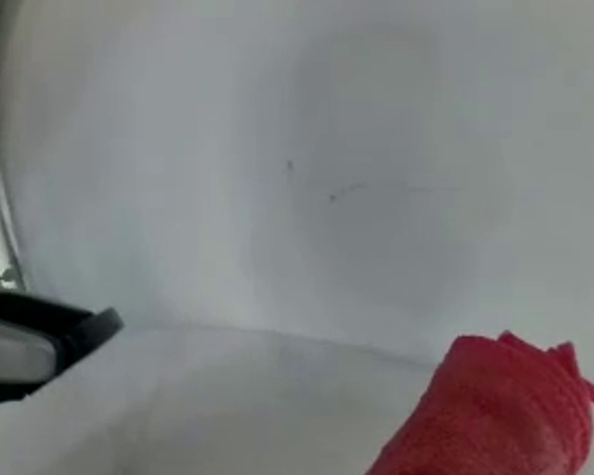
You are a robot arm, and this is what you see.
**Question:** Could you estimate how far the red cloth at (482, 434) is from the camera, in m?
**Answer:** Approximately 0.072 metres.

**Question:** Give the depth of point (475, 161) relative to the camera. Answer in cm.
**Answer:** I'd estimate 24.5 centimetres.

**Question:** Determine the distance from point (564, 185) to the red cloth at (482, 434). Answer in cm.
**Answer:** roughly 21.4 centimetres

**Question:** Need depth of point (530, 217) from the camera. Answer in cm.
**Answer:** Around 21.8 centimetres.

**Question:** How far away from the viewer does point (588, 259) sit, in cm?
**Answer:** I'd say 18.6 centimetres.

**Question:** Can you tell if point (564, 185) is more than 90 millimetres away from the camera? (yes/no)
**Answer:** Yes

